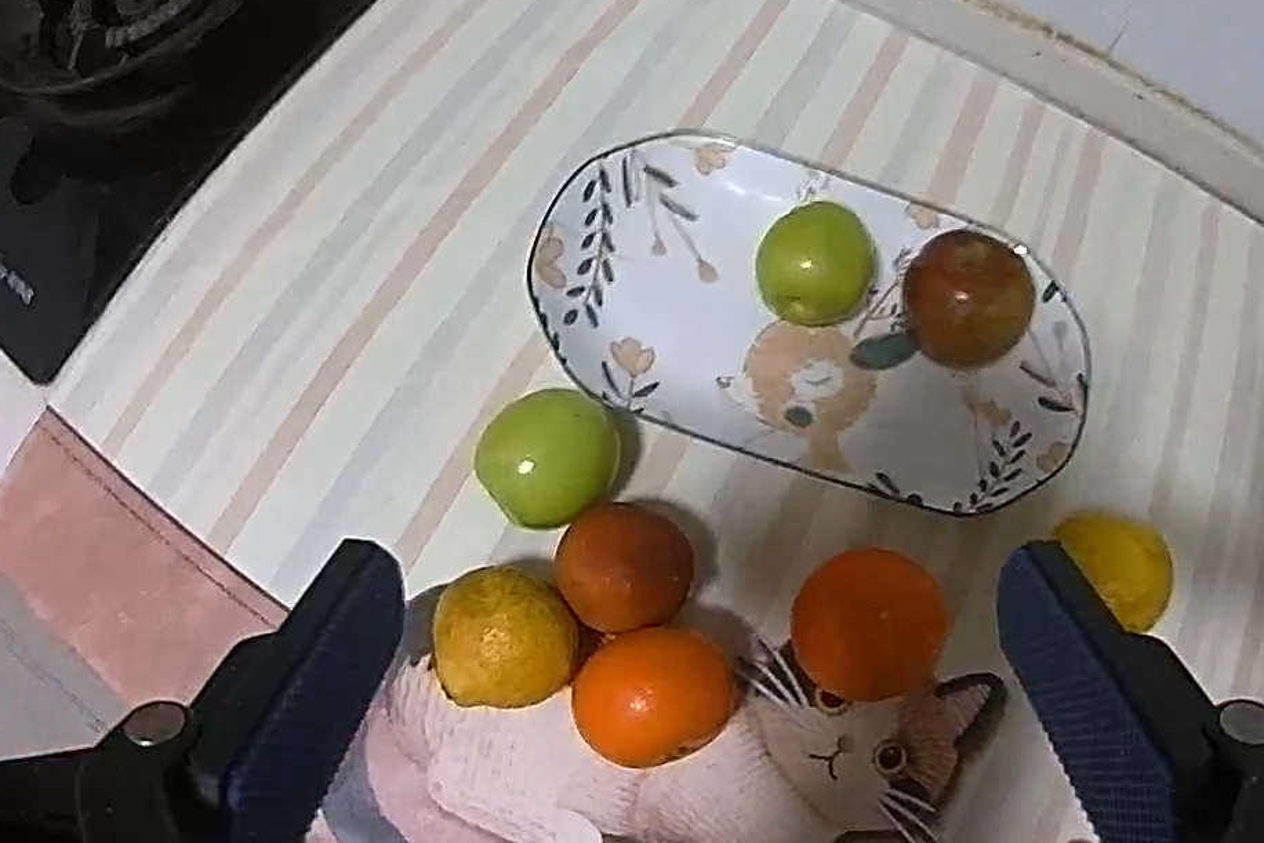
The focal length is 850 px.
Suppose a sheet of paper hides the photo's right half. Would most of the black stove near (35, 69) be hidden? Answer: no
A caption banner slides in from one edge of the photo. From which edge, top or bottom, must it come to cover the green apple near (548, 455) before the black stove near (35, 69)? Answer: bottom
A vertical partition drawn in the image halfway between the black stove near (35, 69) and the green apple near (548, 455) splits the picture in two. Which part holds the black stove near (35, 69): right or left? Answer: left
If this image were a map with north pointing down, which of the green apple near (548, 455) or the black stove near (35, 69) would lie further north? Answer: the green apple
